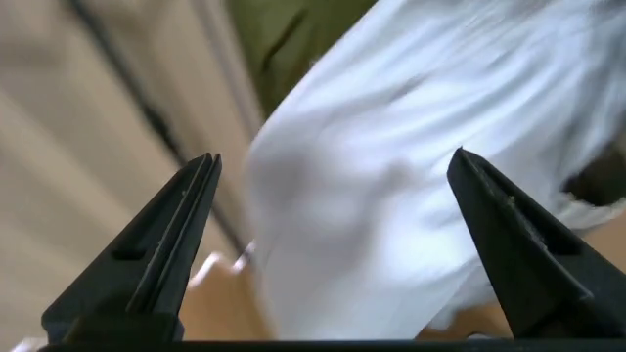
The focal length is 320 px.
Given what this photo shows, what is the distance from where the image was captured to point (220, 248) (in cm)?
117.9

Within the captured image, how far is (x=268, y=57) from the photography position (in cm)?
61.8

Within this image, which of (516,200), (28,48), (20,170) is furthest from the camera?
(20,170)

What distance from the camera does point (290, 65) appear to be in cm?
60.4

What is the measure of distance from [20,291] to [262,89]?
3.014 ft

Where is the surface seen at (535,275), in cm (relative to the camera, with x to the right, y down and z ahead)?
(7.4, 3.2, 10.3)

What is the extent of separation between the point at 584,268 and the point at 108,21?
719 mm

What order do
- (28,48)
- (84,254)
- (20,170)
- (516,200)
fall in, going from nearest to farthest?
(516,200), (28,48), (20,170), (84,254)

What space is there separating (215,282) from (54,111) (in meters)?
0.796

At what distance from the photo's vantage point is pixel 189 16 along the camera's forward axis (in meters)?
0.602

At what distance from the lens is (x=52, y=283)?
0.938m

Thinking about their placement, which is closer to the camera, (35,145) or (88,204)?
(35,145)

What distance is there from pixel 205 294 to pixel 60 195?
598 millimetres

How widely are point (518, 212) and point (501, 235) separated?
11 millimetres

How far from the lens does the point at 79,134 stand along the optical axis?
0.686 meters

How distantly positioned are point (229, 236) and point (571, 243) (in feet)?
3.586

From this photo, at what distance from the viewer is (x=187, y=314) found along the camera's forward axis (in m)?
1.142

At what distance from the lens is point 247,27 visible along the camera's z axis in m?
0.605

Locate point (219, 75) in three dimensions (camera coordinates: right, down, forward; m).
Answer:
(-0.194, -0.218, 0.692)

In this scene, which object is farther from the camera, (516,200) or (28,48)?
(28,48)

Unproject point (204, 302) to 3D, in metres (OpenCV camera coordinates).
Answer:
(-0.380, 0.462, 1.161)

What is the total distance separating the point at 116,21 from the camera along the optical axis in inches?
22.95

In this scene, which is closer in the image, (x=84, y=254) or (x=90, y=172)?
(x=90, y=172)
